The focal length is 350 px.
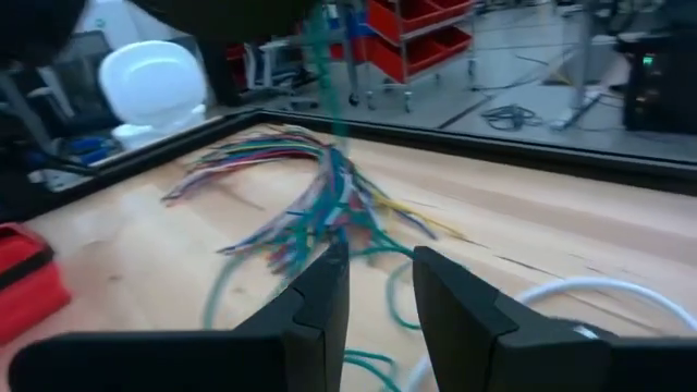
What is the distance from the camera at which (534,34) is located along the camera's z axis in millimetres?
4289

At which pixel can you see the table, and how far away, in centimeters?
(594,297), 19.3 centimeters

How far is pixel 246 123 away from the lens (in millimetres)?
640

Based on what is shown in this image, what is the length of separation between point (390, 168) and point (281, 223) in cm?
13.8

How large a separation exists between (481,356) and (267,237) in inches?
10.27

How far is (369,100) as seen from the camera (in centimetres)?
333.4

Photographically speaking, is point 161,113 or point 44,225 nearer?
point 44,225

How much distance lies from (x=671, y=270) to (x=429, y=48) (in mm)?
3278

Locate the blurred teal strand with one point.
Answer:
[337,123]

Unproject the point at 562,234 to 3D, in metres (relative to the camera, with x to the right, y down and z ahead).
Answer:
(0.147, 0.026, 0.242)

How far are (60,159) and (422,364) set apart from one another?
57.5 centimetres

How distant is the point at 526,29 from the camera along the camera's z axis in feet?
14.569

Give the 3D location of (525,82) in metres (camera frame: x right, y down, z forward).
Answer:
(1.547, -1.020, 3.092)

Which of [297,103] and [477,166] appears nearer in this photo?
[477,166]

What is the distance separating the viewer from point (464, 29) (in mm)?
3380

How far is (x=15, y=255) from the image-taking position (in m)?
0.320

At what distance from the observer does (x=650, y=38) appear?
1755mm

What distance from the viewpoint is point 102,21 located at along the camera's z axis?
10.844 ft

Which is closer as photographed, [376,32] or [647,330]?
[647,330]
